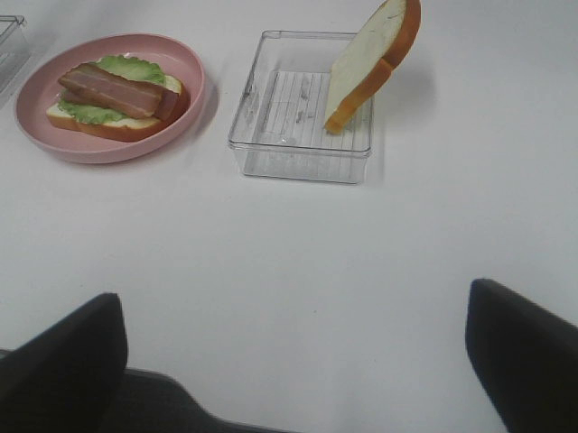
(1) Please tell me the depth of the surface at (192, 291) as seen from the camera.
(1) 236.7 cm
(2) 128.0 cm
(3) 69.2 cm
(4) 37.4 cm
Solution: 4
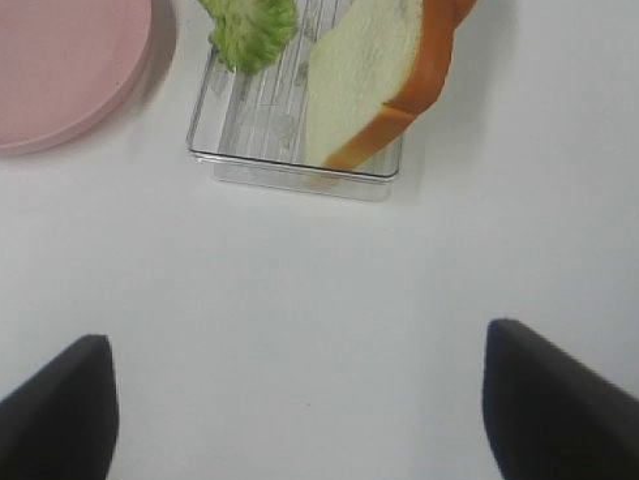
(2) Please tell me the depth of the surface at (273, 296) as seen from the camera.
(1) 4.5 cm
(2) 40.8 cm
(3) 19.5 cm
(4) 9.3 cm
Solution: 2
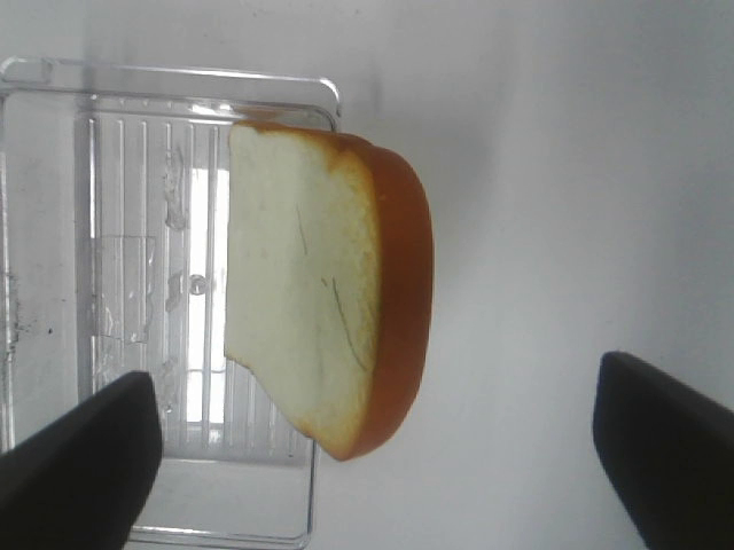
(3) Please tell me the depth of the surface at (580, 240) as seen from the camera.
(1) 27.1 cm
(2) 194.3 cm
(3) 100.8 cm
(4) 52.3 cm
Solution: 1
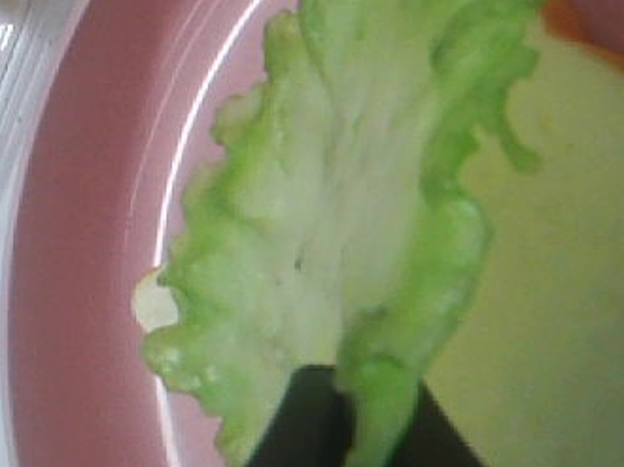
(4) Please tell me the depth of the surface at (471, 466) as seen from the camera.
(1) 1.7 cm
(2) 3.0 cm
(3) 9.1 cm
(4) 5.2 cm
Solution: 3
